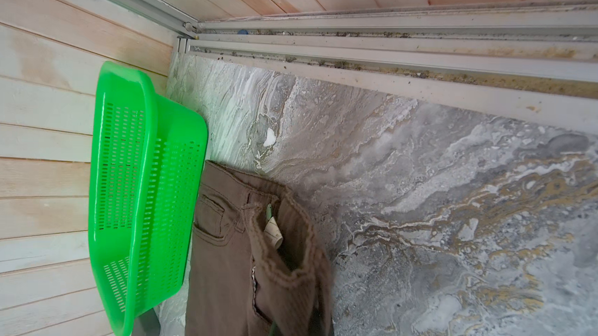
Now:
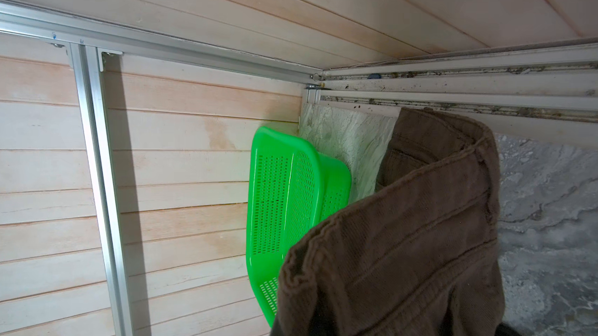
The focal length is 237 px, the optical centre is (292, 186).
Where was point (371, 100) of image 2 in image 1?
[233, 53]
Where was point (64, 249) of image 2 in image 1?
out of view
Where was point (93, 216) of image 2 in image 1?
out of view
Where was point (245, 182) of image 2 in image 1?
[87, 135]
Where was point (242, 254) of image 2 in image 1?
[82, 230]
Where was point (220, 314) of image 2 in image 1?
[45, 308]
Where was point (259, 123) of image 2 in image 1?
[108, 60]
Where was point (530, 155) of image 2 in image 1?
[334, 97]
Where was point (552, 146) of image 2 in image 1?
[347, 88]
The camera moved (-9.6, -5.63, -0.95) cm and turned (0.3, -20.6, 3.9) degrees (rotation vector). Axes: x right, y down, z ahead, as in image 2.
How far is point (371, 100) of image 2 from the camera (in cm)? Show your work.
Same point in image 1: (233, 53)
Lens distortion: small, but non-square pixels can throw off triangulation
Estimated depth ≈ 38.0 cm
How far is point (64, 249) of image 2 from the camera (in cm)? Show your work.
Same point in image 1: out of view, so can't triangulate
Estimated depth ≈ 43.3 cm
